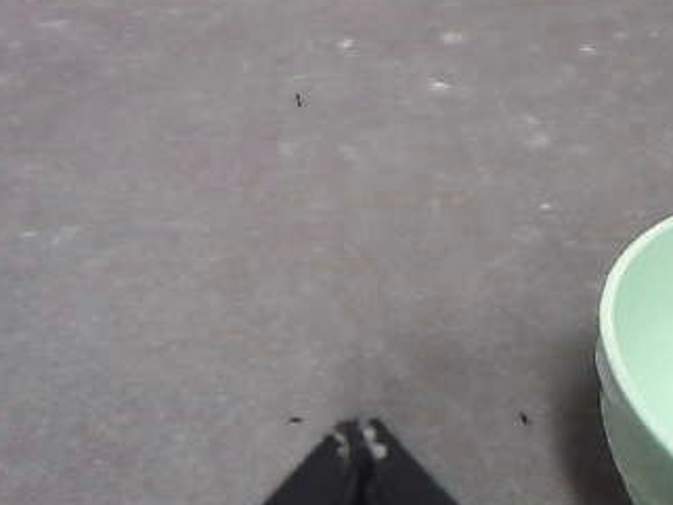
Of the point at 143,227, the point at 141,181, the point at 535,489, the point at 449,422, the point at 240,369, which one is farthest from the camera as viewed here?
the point at 141,181

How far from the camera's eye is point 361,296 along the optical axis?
1.180ft

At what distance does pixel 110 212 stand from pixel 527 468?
0.221 metres

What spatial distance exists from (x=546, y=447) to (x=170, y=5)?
0.458m

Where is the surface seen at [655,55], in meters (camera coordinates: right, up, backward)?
(0.184, 0.114, -0.547)

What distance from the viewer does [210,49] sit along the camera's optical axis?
0.578 meters

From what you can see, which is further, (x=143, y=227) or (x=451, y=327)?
(x=143, y=227)

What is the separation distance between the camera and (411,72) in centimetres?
54.1

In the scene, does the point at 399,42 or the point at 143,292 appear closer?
the point at 143,292

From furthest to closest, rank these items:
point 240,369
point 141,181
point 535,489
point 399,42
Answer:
point 399,42 > point 141,181 > point 240,369 > point 535,489

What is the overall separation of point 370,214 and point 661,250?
17.3 cm

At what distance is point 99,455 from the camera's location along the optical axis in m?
0.295

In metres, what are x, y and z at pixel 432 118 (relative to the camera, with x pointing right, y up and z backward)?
(0.050, 0.069, -0.489)

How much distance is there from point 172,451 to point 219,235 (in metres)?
0.124

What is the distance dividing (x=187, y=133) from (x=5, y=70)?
144 millimetres

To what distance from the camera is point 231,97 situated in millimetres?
517

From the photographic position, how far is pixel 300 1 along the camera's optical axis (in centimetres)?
64.9

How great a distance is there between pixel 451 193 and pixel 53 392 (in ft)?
0.634

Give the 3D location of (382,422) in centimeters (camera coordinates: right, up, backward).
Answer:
(1.5, -5.4, -30.3)

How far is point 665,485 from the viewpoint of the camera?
0.194 meters

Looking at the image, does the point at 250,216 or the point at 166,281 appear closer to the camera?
the point at 166,281

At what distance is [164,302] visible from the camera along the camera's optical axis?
36.1cm

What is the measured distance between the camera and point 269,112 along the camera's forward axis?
50.0 centimetres
